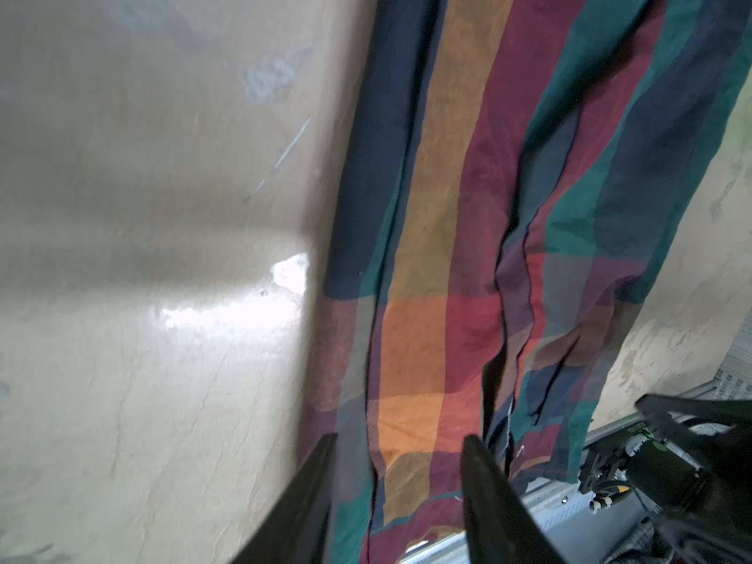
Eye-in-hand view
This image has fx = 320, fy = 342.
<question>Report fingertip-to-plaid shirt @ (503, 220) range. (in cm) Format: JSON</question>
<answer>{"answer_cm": 12.0}</answer>
